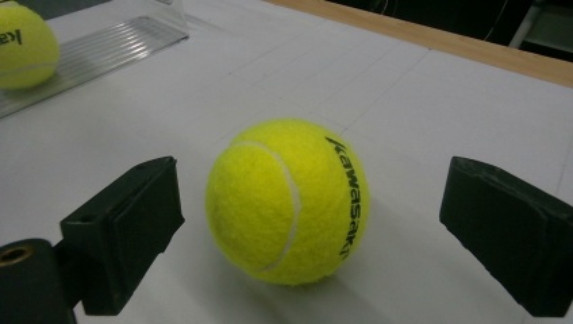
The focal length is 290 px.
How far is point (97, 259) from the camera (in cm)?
6.0
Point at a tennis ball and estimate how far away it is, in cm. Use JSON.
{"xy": [287, 199], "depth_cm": 9.2}
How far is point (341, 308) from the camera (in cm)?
12.5
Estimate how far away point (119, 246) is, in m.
0.06
